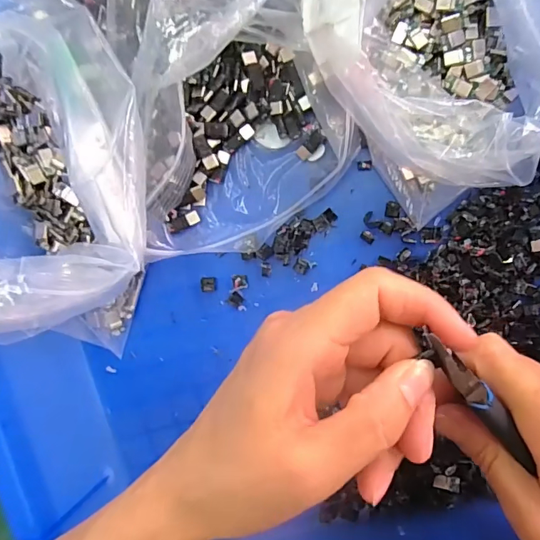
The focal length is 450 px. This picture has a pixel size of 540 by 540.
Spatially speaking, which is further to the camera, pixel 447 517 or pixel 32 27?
pixel 447 517

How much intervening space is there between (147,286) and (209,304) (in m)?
0.04

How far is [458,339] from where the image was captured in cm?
15.3

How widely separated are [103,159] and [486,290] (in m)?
0.22

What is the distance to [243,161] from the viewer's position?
287mm

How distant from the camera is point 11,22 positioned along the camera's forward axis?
22.4 centimetres

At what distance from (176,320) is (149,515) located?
144 millimetres

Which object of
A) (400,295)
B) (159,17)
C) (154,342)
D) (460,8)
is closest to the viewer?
(400,295)

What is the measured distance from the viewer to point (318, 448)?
0.14 metres

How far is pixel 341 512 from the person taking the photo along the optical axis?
28.9cm

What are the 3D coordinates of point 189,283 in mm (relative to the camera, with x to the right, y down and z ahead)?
(-48, 9, 302)

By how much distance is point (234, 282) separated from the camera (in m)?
0.29

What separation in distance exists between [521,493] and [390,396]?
7.0cm

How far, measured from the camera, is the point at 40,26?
224 millimetres

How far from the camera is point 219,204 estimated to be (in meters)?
0.29

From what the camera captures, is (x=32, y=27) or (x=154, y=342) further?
(x=154, y=342)

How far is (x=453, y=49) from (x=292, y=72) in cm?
9.4

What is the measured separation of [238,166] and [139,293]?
0.337 feet

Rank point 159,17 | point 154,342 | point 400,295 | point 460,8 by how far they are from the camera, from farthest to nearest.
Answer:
point 154,342 → point 460,8 → point 159,17 → point 400,295

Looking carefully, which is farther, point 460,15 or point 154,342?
point 154,342

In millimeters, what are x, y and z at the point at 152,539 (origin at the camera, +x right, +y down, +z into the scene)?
(-40, 97, 171)

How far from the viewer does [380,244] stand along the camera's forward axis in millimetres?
273

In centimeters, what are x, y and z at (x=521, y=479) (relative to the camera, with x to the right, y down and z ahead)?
(9.6, 8.0, 15.8)
